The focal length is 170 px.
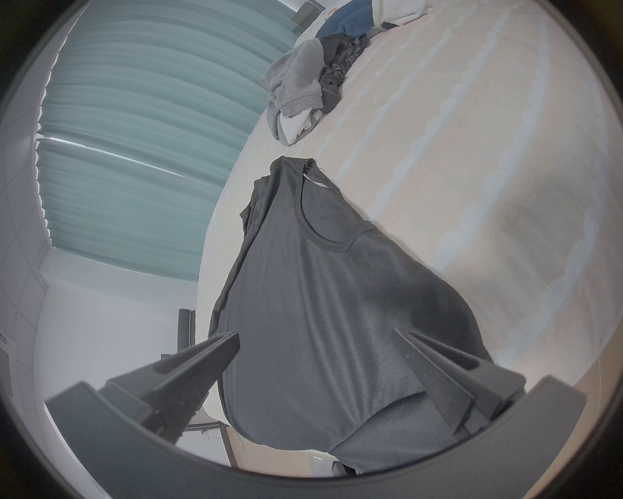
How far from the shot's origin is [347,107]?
0.716 ft

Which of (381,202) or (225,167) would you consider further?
(225,167)

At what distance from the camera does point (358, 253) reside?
0.149 metres

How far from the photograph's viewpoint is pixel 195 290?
2.216 metres

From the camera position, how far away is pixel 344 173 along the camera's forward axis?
195 millimetres

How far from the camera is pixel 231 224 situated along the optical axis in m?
0.582

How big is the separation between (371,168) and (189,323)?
8.630 ft

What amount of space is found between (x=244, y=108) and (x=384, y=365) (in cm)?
165.0

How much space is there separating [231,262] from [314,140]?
39.1cm

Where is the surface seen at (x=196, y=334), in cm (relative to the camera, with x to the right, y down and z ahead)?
(-68.0, 50.1, 80.9)

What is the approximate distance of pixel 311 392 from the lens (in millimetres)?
149

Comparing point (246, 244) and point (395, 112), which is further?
point (246, 244)

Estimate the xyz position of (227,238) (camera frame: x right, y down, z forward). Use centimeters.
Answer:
(-30.7, -4.1, 57.9)

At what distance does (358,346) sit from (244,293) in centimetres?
27.3

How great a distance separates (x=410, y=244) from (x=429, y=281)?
1.31 inches

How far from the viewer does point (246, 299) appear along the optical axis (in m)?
0.321

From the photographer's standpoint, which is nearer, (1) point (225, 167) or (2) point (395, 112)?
(2) point (395, 112)

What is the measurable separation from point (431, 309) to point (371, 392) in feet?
0.268

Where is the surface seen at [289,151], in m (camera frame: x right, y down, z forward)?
(-0.047, -0.212, 0.333)

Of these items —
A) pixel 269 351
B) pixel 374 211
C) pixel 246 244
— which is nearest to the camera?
pixel 374 211

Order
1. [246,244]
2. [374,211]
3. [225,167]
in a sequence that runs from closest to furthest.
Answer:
[374,211]
[246,244]
[225,167]

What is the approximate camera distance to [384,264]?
0.126 metres

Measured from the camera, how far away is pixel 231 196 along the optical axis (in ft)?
2.489
